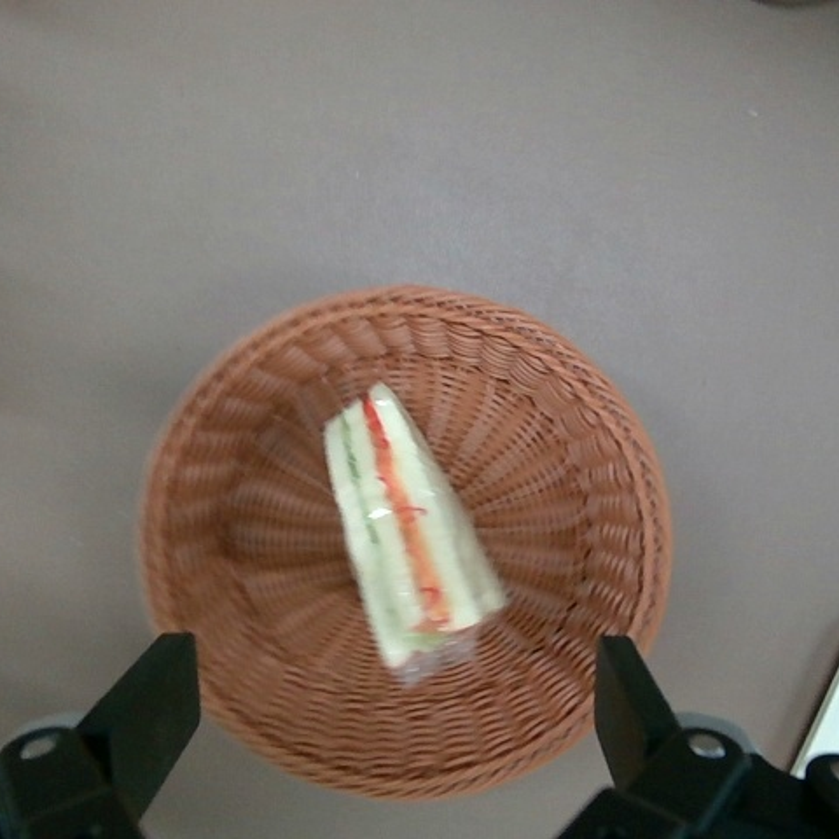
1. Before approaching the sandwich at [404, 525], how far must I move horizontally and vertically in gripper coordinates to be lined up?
left by 1.0 centimetres; down by 2.0 centimetres
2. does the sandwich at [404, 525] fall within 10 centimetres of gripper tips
no
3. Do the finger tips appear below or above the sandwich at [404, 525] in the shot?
below
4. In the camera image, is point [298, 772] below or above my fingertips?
below
